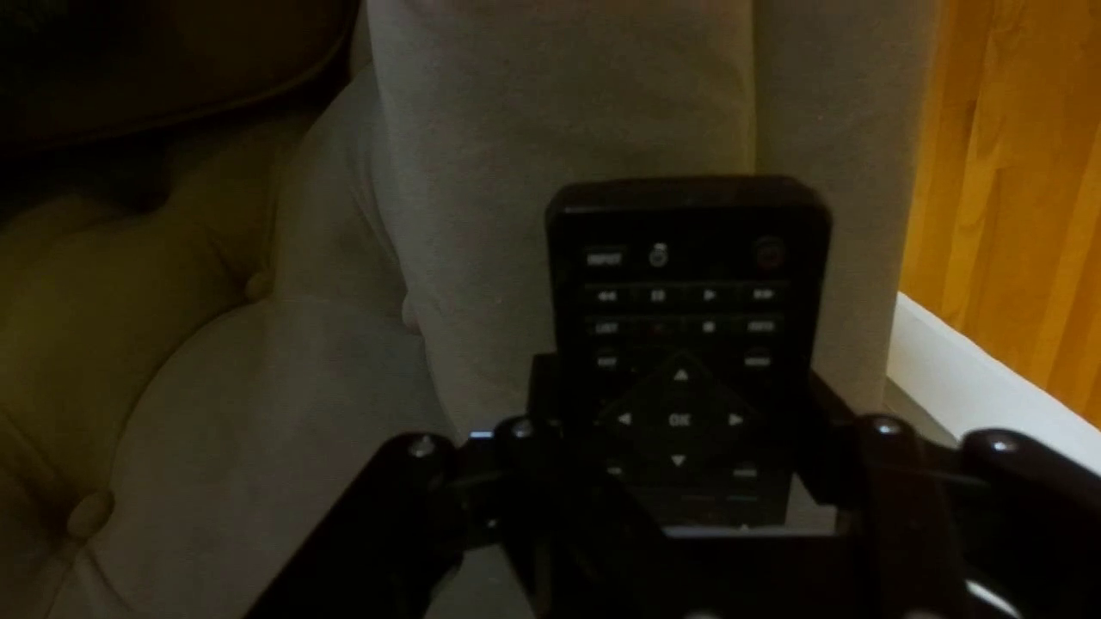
**Is the black remote control's width under 10 cm? Reply YES or NO.**
YES

**I'd like the distance from the camera to the black remote control.**
12 cm or so.

